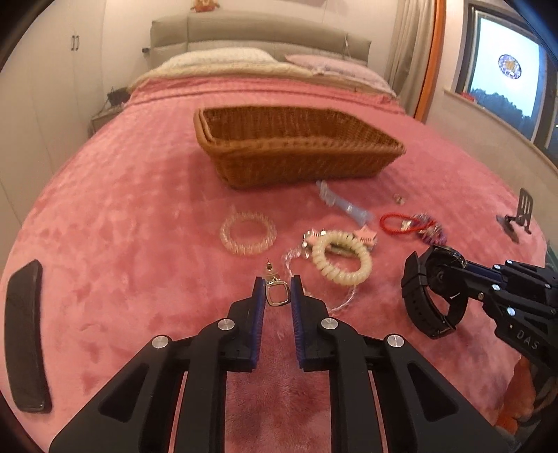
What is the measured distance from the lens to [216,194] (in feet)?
0.743

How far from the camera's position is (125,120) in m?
0.462

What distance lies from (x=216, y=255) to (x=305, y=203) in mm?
112

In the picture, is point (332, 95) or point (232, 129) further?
point (332, 95)

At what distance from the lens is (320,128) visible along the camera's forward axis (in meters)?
0.366

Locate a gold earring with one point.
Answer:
(277, 294)

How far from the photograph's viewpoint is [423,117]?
1526mm

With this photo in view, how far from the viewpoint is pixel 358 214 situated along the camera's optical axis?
21.7 centimetres

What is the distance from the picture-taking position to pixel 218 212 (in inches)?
8.09

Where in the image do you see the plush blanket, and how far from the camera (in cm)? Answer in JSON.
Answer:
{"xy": [122, 226], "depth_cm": 17.6}

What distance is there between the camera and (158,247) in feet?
0.543

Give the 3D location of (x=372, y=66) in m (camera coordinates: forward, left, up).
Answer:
(1.589, -0.979, 1.721)

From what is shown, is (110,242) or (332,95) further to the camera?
(332,95)

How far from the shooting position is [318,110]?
0.349m

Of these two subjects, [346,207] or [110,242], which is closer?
[110,242]

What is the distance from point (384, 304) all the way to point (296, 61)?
59.53 inches

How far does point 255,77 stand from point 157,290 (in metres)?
1.145

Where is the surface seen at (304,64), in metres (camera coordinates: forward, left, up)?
(1.022, -0.160, 1.020)

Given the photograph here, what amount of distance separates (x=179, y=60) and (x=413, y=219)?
49.94 inches
